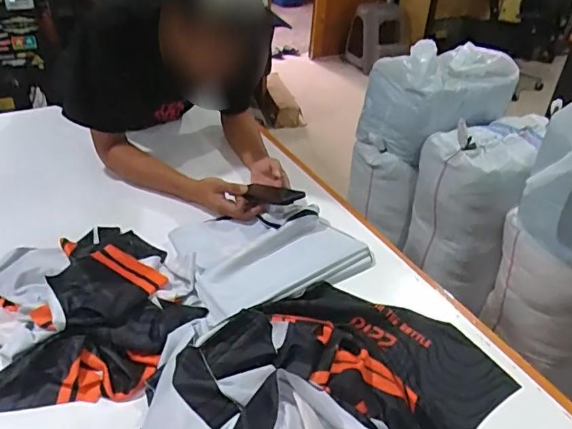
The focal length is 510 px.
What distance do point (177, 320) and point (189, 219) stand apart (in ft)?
0.88

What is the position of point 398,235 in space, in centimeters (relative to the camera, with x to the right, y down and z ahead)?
(37.2, 6.8, 168.6)

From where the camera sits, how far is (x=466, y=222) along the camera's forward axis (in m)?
1.40

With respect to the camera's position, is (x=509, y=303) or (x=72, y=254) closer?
(x=72, y=254)

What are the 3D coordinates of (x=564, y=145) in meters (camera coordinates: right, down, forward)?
(0.644, -0.159, 1.181)

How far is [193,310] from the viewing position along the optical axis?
834 millimetres

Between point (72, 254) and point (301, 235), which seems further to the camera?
point (301, 235)

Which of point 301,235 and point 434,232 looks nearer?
point 301,235

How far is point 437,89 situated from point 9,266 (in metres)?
1.17

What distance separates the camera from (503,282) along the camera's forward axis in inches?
55.14

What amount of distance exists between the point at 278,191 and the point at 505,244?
721mm

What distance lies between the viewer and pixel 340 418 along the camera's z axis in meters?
0.63

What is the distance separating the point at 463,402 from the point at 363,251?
12.81 inches

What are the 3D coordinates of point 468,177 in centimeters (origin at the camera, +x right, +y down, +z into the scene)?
(49.6, -10.1, 138.8)

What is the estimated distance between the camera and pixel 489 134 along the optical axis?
146.7 centimetres

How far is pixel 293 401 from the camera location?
61.0 cm

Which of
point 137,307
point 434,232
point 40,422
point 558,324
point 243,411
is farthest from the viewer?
point 434,232

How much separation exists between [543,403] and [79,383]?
666mm

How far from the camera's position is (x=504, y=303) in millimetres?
1418

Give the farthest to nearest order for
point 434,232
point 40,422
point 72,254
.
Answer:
point 434,232, point 72,254, point 40,422

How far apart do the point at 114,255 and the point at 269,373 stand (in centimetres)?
38.4

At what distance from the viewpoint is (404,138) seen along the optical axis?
5.023 ft

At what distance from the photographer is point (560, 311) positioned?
1.31 meters
